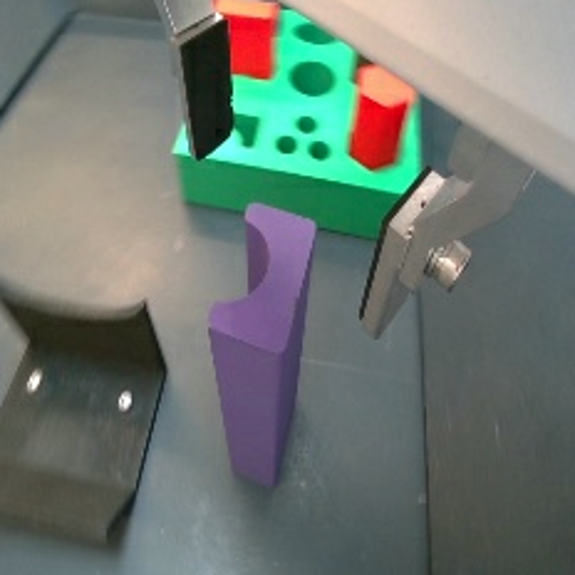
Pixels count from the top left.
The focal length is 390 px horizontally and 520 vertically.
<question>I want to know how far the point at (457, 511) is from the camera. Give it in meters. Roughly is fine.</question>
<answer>roughly 0.26 m</answer>
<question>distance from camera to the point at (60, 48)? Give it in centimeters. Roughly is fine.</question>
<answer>roughly 52 cm</answer>
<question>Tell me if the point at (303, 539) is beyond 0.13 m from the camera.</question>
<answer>yes</answer>
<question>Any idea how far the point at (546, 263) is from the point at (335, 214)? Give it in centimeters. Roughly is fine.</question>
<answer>roughly 17 cm</answer>
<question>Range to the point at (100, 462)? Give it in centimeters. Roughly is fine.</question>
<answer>roughly 27 cm</answer>
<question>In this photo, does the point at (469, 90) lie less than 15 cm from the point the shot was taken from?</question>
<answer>yes</answer>
